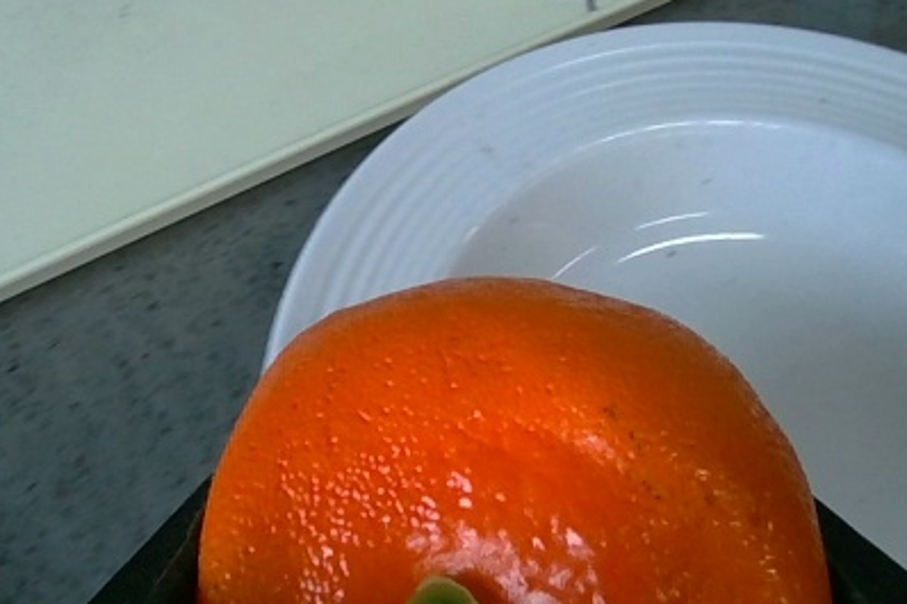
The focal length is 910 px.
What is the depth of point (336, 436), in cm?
7.7
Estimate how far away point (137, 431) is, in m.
0.205
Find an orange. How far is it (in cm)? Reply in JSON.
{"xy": [520, 550], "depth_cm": 7.1}
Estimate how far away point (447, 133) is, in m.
0.211
